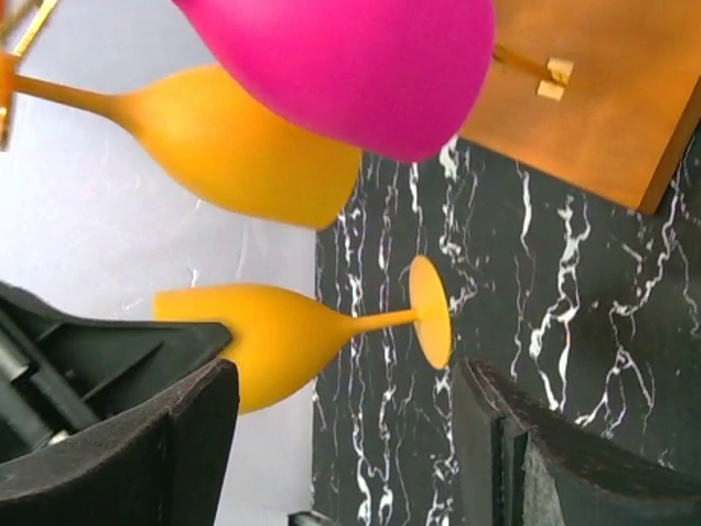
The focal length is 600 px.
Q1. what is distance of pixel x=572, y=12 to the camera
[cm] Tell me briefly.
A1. Depth: 40.5 cm.

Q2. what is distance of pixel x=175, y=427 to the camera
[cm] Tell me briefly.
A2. Depth: 9.9 cm.

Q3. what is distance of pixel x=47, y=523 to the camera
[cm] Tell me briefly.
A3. Depth: 6.0 cm.

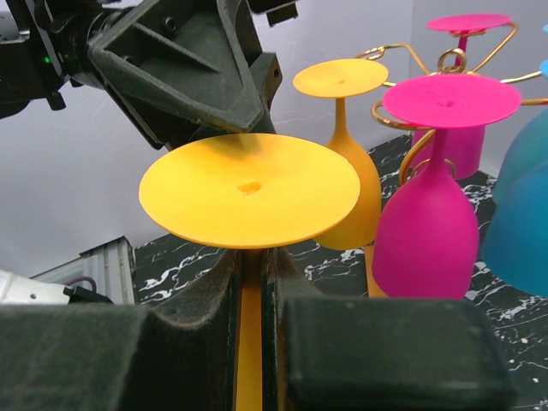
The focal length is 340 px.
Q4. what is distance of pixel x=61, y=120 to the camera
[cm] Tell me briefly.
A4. Depth: 55.5 cm.

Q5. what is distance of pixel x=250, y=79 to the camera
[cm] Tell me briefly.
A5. Depth: 14.0 cm.

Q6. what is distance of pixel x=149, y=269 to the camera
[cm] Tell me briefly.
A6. Depth: 63.4 cm.

